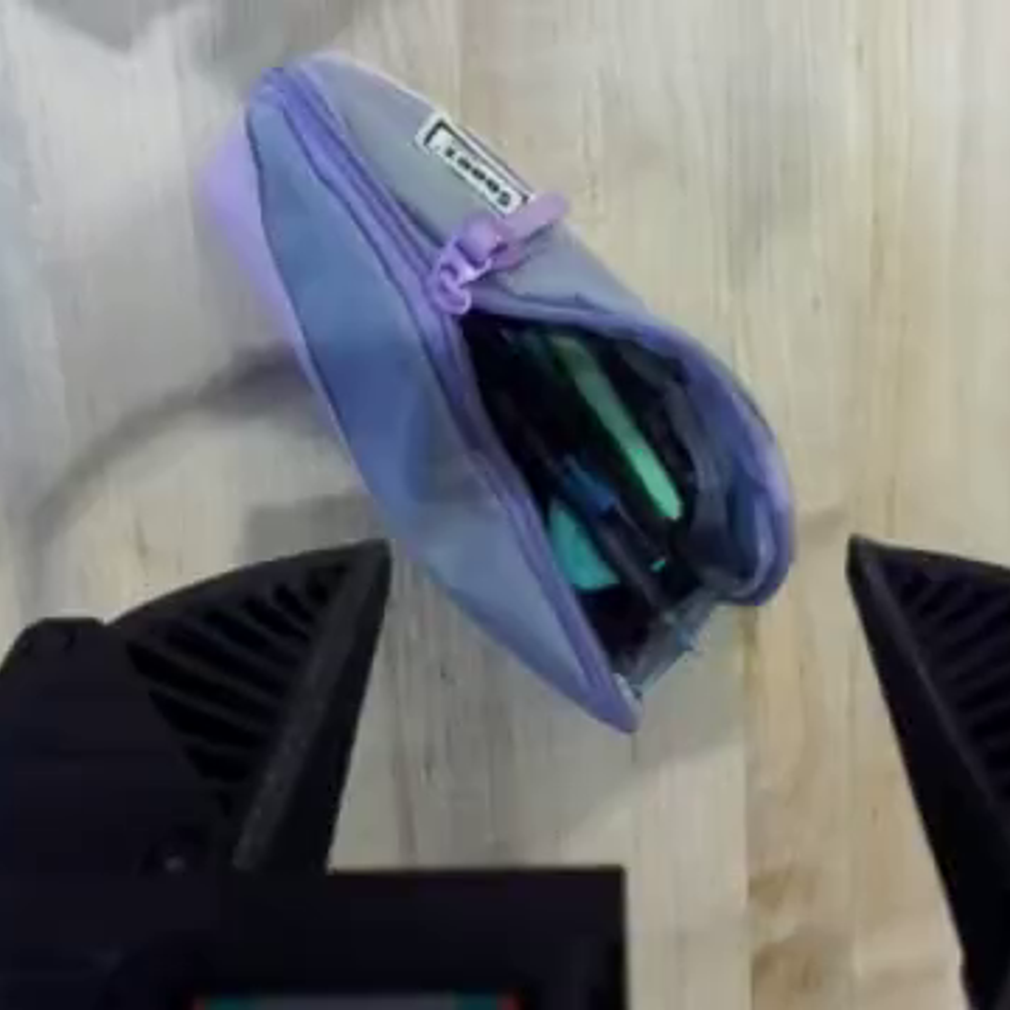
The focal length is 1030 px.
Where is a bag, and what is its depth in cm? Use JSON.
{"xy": [419, 265], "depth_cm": 26.2}
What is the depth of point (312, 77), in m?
0.276
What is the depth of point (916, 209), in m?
0.387
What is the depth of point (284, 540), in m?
0.357
